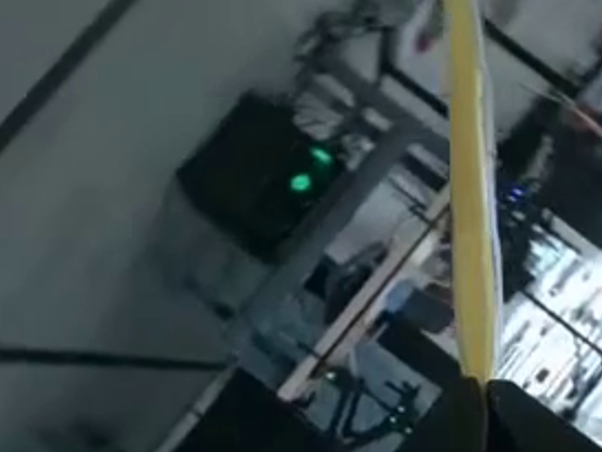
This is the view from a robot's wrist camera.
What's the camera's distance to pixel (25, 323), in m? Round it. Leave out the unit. 2.41
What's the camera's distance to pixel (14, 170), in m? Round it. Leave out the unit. 2.01
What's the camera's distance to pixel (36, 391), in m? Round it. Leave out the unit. 2.67
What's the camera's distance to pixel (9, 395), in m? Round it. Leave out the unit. 2.53
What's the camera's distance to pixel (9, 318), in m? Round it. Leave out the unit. 2.31
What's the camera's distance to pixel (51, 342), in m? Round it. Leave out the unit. 2.60
